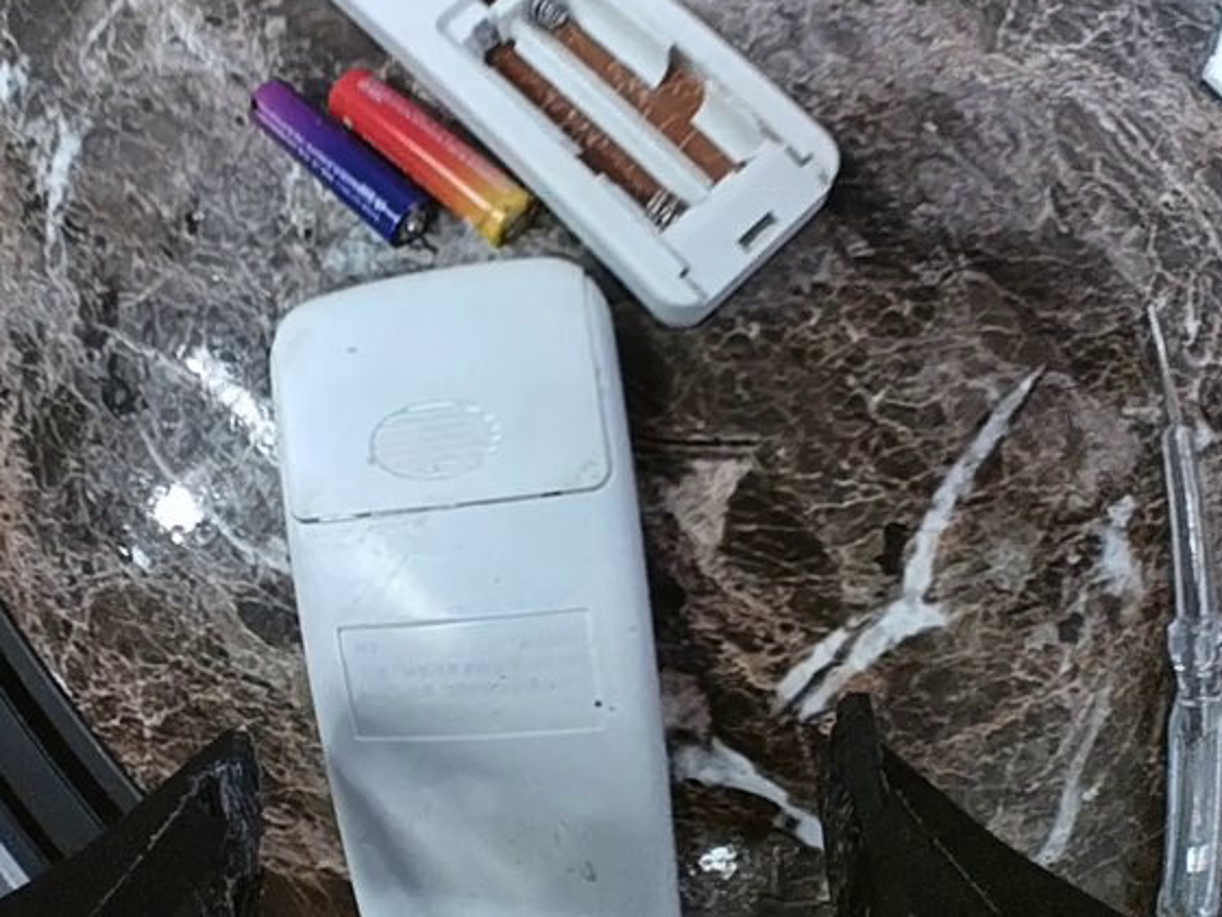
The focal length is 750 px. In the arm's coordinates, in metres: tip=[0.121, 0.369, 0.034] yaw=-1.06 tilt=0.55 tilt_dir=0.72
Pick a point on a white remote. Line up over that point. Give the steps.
White remote: pixel (458, 475)
Going straight down, the gripper lands at: (545, 758)
Error right in the picture ≈ -0.012 m
Error up in the picture ≈ 0.041 m
Picture right, in the arm's axes = (cos(yaw), sin(yaw)) = (cos(-1.06), sin(-1.06)) = (0.489, -0.872)
Picture up, in the arm's axes = (-sin(yaw), cos(yaw)) = (0.872, 0.489)
Move = error right * picture right + error up * picture up = -0.012 * (0.489, -0.872) + 0.041 * (0.872, 0.489) = (0.030, 0.031) m
New position = tip + move = (0.121, 0.369) + (0.030, 0.031) = (0.151, 0.400) m
Distance to move = sqrt(0.030^2 + 0.031^2) = 0.043 m
Lined up to begin with (within 0.02 m)? 0.043 >= 0.02, so no
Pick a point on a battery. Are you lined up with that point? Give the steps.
Battery: pixel (390, 203)
Going straight down, the gripper lands at: (545, 758)
Error right in the picture ≈ -0.026 m
Error up in the picture ≈ 0.085 m
Picture right, in the arm's axes = (cos(yaw), sin(yaw)) = (cos(-1.06), sin(-1.06)) = (0.489, -0.872)
Picture up, in the arm's axes = (-sin(yaw), cos(yaw)) = (0.872, 0.489)
Move = error right * picture right + error up * picture up = -0.026 * (0.489, -0.872) + 0.085 * (0.872, 0.489) = (0.061, 0.064) m
New position = tip + move = (0.121, 0.369) + (0.061, 0.064) = (0.182, 0.433) m
Distance to move = sqrt(0.061^2 + 0.064^2) = 0.088 m
Lined up (within 0.02 m)? 0.088 >= 0.02, so no
